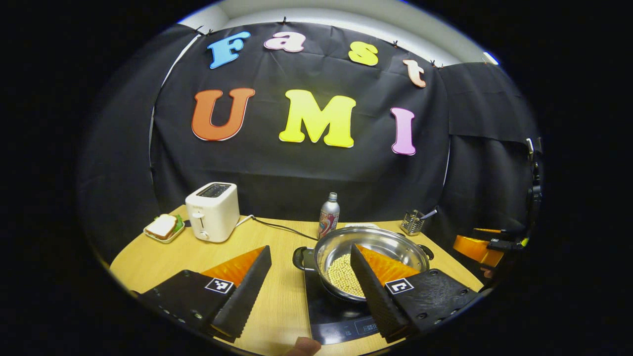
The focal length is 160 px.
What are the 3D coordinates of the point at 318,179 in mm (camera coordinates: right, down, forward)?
(11, -8, 712)

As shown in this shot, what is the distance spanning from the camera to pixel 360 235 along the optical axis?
35.7 cm

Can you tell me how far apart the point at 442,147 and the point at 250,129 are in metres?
1.11

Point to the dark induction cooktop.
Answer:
[336, 316]

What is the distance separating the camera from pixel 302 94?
63.0 cm

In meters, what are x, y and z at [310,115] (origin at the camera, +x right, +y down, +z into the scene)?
(-0.023, -0.337, 0.663)

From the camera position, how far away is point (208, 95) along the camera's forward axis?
520 millimetres

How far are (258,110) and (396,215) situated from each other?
0.92 meters

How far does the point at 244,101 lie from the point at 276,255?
708 mm

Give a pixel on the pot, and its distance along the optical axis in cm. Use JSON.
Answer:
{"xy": [344, 243], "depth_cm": 34.1}

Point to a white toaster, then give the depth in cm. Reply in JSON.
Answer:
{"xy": [212, 212], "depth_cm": 35.5}

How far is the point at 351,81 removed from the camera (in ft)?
2.18

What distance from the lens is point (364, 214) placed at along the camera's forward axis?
2.483 ft

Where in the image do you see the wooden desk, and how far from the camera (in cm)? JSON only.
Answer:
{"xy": [276, 242], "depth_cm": 45.2}

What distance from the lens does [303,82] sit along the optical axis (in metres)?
0.62

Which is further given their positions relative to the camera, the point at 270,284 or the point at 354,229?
the point at 354,229

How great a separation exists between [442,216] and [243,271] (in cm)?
112.2

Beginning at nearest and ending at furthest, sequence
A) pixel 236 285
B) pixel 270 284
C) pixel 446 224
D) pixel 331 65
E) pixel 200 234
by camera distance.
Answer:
pixel 236 285 < pixel 270 284 < pixel 200 234 < pixel 331 65 < pixel 446 224

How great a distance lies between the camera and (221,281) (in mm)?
63

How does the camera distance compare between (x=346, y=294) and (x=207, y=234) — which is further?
(x=207, y=234)

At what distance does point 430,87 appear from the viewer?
0.69m
